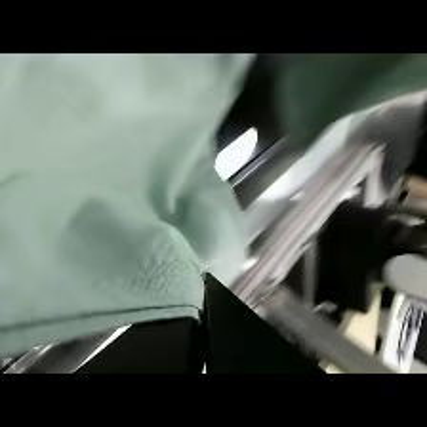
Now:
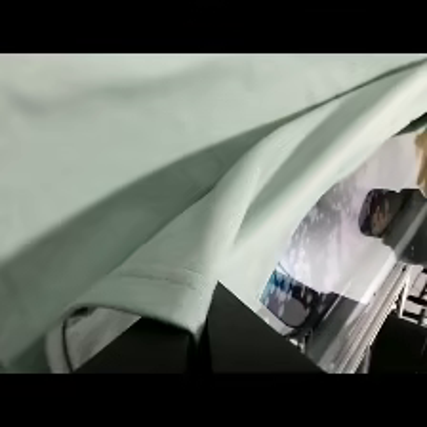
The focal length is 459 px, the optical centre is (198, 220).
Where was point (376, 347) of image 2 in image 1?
[325, 240]
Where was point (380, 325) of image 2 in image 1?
[327, 210]
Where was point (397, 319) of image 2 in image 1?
[351, 203]
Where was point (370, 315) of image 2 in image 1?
[315, 200]
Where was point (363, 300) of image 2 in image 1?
[294, 167]
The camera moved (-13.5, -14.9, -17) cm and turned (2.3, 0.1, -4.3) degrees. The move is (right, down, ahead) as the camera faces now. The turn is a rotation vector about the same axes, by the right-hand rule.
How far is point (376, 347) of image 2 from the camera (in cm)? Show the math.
In image 1: (325, 240)
Lens distortion: small
Corrected for the turn = (325, 240) rotated by (-2.3, -0.1, 4.3) degrees = (322, 268)
Parallax in y = 268 − 347 = -79 px
Pixels from centre = 268 − 220 = 48 px
Depth = (focal length × move down − pixels from centre × move ahead) ÷ parallax = (459 × (-14.9) − 48 × (-17)) ÷ (-79) = (-6839.1 − (-816)) ÷ (-79) = -6023.1 ÷ (-79) = 76.2 cm
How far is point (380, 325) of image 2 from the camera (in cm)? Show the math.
In image 1: (327, 210)
Lens distortion: small
Corrected for the turn = (327, 210) rotated by (-2.3, -0.1, 4.3) degrees = (326, 238)
Parallax in y = 238 − 325 = -87 px
Pixels from centre = 238 − 220 = 18 px
Depth = (focal length × move down − pixels from centre × move ahead) ÷ parallax = (459 × (-14.9) − 18 × (-17)) ÷ (-87) = (-6839.1 − (-306)) ÷ (-87) = -6533.1 ÷ (-87) = 75.1 cm
